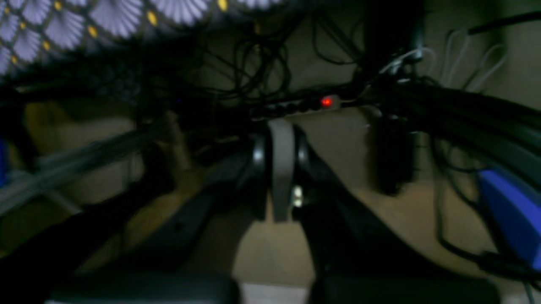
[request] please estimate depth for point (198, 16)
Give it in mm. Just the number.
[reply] 113
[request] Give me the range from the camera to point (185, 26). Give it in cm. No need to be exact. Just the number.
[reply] 12
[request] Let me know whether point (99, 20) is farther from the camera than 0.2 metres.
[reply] no
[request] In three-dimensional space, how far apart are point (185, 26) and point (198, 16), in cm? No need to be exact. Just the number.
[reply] 1
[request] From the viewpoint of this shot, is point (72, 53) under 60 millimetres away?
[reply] no
